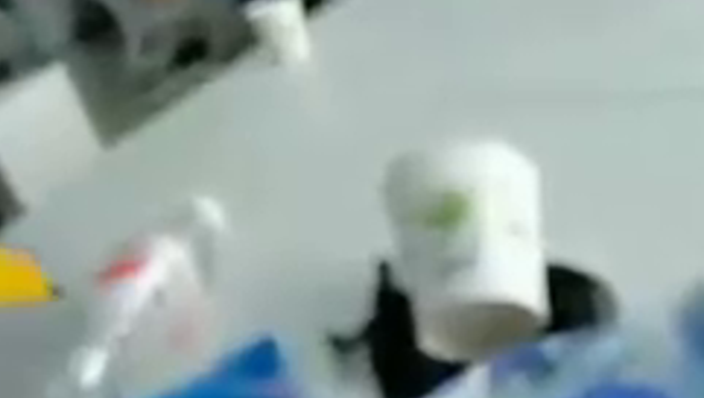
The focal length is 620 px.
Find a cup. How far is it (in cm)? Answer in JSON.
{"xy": [460, 197], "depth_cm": 26.1}
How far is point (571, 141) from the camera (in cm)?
41.1
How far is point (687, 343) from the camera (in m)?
0.217
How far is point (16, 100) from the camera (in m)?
1.862
